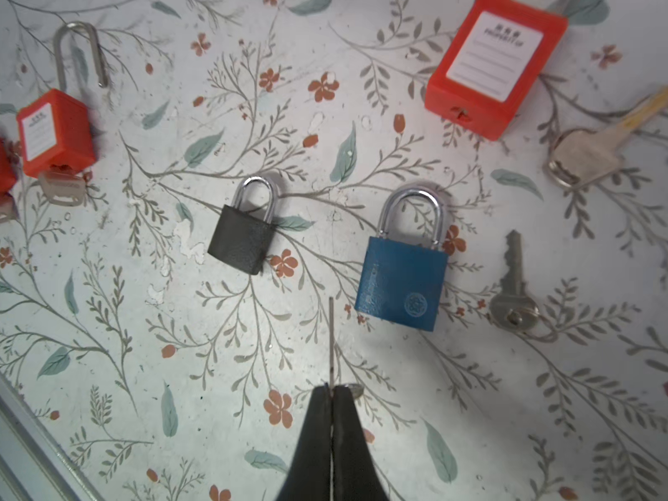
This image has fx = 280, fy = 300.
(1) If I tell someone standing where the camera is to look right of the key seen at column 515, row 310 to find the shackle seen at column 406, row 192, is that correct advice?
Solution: no
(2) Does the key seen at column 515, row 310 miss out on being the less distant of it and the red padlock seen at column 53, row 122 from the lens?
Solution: no
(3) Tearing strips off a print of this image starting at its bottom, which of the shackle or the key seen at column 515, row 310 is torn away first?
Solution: the key
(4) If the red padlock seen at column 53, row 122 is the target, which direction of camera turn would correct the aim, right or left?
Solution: left
